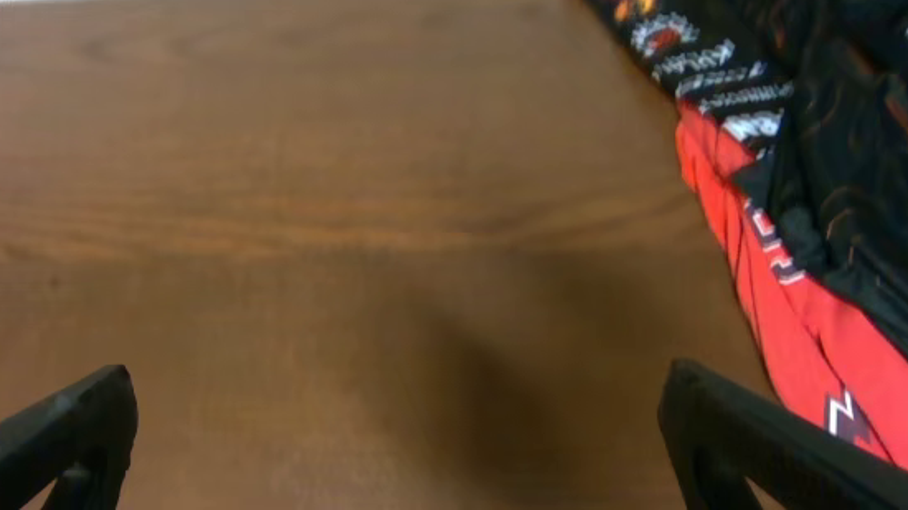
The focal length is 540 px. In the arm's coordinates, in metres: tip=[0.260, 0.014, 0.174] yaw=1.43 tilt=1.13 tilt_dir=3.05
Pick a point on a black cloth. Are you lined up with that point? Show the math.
Black cloth: pixel (836, 179)
Where the gripper would land if lowered vertically: below the image
Error right in the image ≈ 0.230 m
Error up in the image ≈ 0.169 m
Image right, in the arm's axes = (cos(yaw), sin(yaw)) = (cos(1.43), sin(1.43)) = (0.140, 0.990)
Image up, in the arm's axes = (-sin(yaw), cos(yaw)) = (-0.990, 0.140)
Move = error right × image right + error up × image up = 0.230 × (0.140, 0.990) + 0.169 × (-0.990, 0.140) = (-0.135, 0.251) m
New position = tip + move = (0.260, 0.014) + (-0.135, 0.251) = (0.125, 0.265) m
Distance to move = √((-0.135)² + 0.251²) = 0.285 m
Lined up (within 0.02 m)? 0.285 ≥ 0.02, so no
